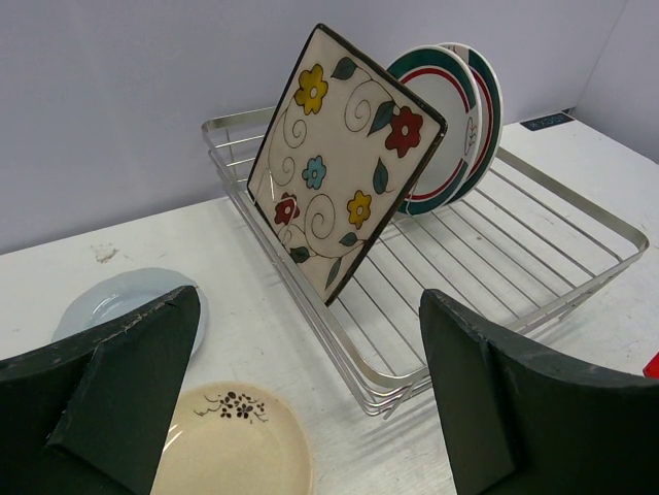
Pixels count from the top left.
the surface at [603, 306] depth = 17.7 in
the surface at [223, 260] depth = 19.2 in
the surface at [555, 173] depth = 24.8 in
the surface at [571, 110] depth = 31.7 in
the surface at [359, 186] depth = 14.5 in
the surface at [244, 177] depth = 22.6 in
